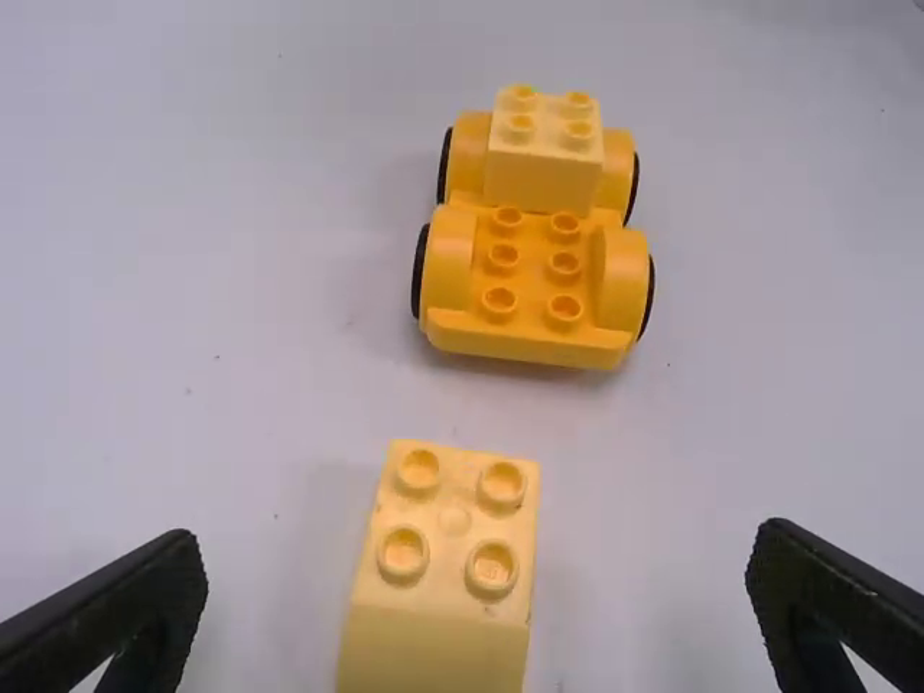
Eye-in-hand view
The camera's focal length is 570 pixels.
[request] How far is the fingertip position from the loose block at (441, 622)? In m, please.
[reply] 0.012 metres
